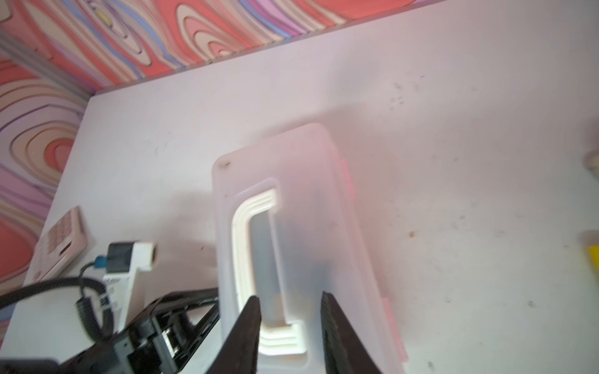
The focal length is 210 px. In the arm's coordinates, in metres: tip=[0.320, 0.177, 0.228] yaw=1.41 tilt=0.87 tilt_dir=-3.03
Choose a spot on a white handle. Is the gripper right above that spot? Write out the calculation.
White handle: at (252, 207)
Going straight down, the gripper lands at: (333, 281)
Offset right in the image: about -0.062 m
Offset up in the image: about 0.071 m
Image right, in the arm's axes = (cos(yaw), sin(yaw)) = (cos(1.41), sin(1.41)) = (0.160, 0.987)
Image up, in the arm's axes = (-sin(yaw), cos(yaw)) = (-0.987, 0.160)
Move = offset right * image right + offset up * image up = -0.062 * (0.160, 0.987) + 0.071 * (-0.987, 0.160) = (-0.080, -0.050) m
Target = tip + move = (0.320, 0.177) + (-0.080, -0.050) = (0.240, 0.127) m
Length of the move = sqrt((-0.080)^2 + (-0.050)^2) = 0.094 m
Lined up (within 0.02 m)? 0.094 >= 0.02, so no
